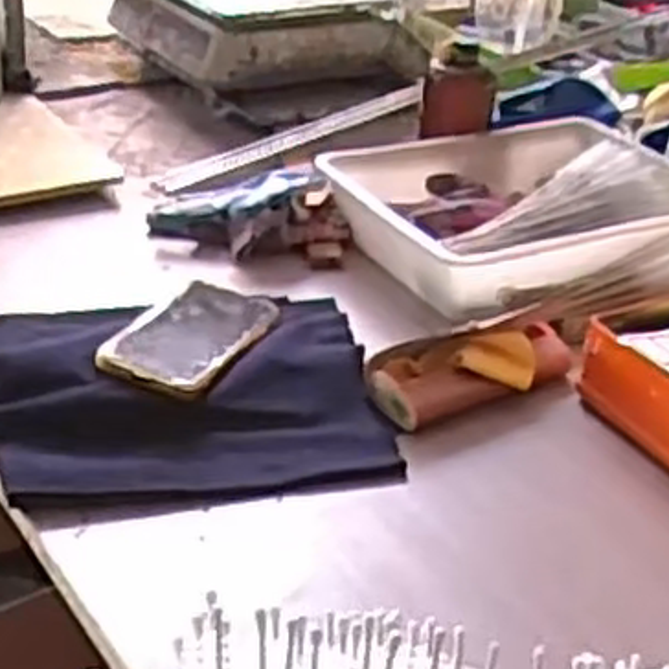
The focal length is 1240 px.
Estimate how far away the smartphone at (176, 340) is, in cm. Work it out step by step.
Edges: (95, 362), (280, 309)
Actual span across the view ≈ 14.2 cm
Apparent span = √((280 - 95)² + (362 - 309)²) = 192 px
Depth = focal length · actual span / apparent span = 1240 · 14.2 / 192 = 91.7 cm
